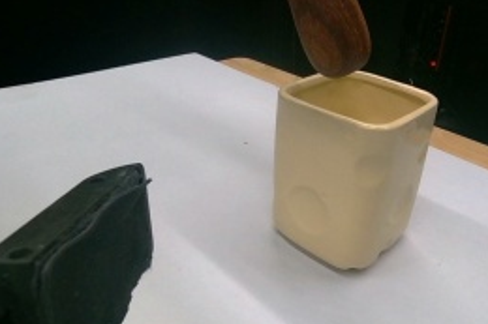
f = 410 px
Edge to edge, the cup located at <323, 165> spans 9.5 centimetres.
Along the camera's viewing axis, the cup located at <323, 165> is 23.5 centimetres out.
